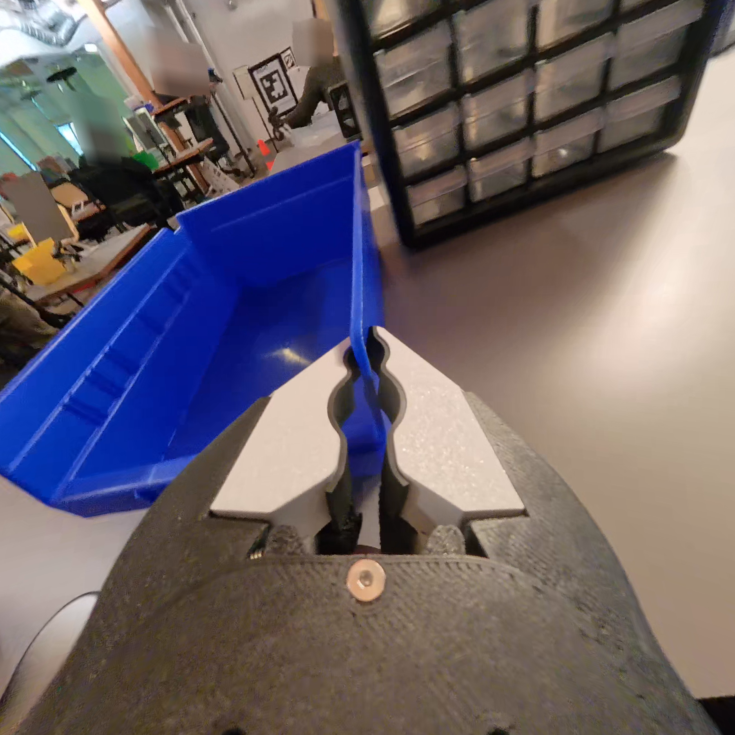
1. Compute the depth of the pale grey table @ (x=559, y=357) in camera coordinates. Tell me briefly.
19.5 cm or so.
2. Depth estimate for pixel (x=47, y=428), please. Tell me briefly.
18.0 cm, roughly.
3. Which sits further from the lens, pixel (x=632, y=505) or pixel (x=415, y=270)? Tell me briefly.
Pixel (x=415, y=270) is farther.
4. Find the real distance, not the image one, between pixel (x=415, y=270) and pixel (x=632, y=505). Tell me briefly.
approx 24.1 cm
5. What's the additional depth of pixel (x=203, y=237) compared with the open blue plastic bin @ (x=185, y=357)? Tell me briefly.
5.6 cm.
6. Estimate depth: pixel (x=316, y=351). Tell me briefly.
Maybe 27.3 cm.
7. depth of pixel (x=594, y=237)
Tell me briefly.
It's 25.6 cm away.
